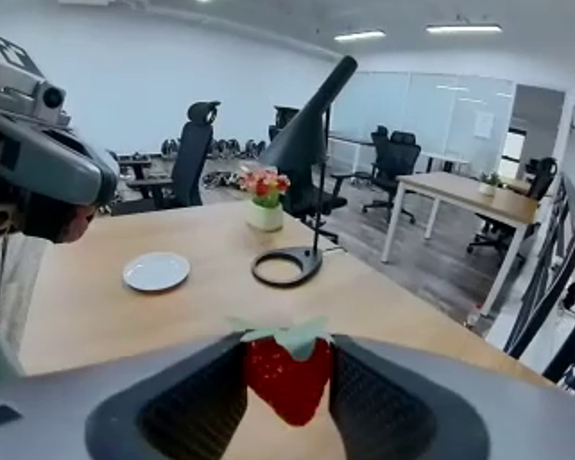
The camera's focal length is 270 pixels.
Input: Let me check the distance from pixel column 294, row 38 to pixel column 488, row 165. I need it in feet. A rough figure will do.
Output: 15 ft
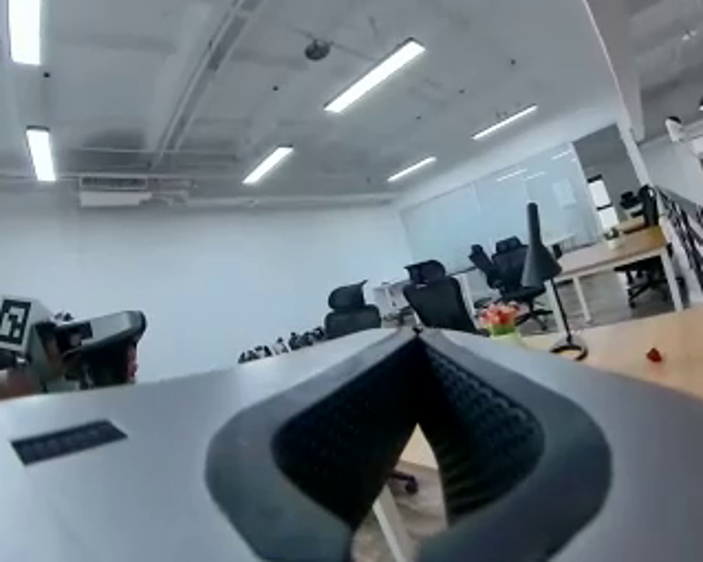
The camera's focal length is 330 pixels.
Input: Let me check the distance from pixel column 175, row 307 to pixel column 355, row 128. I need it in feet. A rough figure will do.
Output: 13 ft
